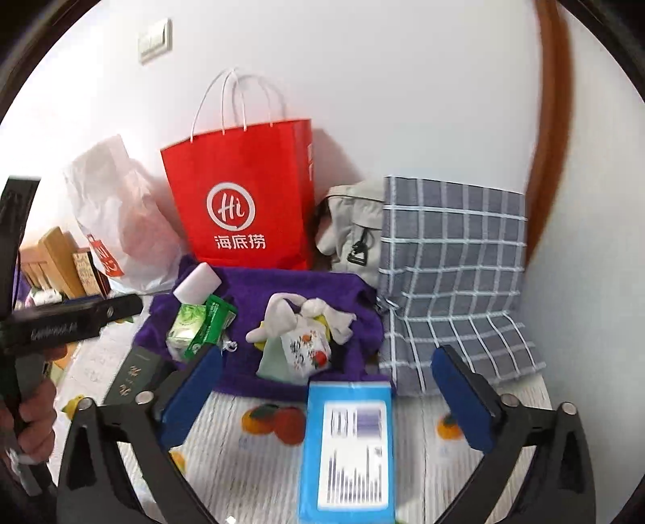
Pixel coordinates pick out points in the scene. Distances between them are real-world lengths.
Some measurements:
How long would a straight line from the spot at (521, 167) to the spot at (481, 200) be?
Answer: 9.3 inches.
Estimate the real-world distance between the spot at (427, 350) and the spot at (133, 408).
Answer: 13.2 inches.
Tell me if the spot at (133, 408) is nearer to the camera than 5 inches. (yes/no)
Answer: Yes.
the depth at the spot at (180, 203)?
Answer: 14.2 inches.
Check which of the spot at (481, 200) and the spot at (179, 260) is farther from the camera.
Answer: The spot at (179, 260).
